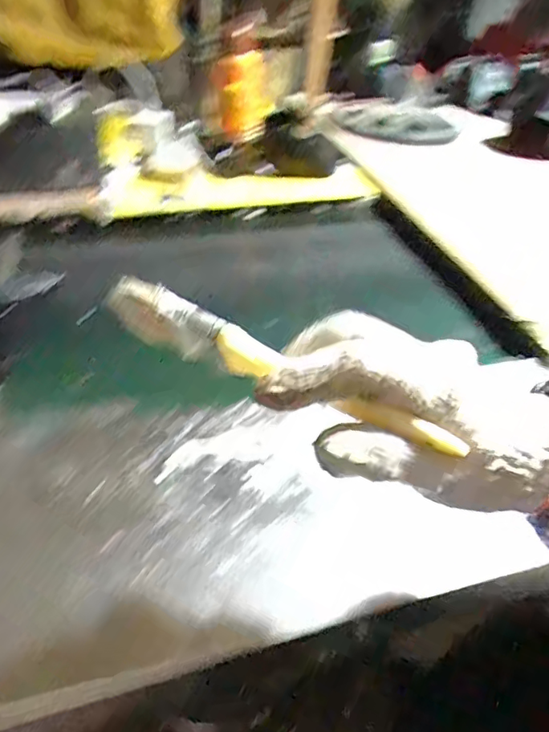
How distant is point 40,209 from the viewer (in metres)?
0.774

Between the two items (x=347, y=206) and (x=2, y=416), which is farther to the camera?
(x=347, y=206)

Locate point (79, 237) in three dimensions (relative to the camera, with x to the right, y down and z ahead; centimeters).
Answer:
(-27.5, -18.2, 76.9)

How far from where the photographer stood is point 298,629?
339 mm

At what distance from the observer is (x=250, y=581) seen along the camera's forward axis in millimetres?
356

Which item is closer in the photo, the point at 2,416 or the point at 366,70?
the point at 2,416

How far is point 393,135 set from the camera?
112.1 centimetres

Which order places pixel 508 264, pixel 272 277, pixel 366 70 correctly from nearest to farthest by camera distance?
pixel 272 277
pixel 508 264
pixel 366 70

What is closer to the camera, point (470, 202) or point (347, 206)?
point (347, 206)

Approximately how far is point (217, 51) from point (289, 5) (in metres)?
0.175

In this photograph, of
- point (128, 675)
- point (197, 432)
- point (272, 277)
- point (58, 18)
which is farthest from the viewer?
point (58, 18)

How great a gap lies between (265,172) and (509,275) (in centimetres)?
80.0

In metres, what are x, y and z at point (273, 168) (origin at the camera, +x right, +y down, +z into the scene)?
(-0.002, -0.343, 0.948)

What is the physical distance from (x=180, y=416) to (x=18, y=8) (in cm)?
213.2

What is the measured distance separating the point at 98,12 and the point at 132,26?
129mm

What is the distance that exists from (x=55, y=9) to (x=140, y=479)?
6.992 feet

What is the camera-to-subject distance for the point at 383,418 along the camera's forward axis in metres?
0.236

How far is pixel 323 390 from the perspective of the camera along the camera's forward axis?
22.4 cm

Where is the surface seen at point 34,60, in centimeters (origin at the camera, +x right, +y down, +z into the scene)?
(-90.7, -115.7, 206.0)

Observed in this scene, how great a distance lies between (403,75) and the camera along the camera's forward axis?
150.4 cm

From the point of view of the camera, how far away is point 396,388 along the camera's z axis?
0.738ft

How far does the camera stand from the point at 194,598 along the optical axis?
350 millimetres

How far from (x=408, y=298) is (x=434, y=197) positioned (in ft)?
2.172
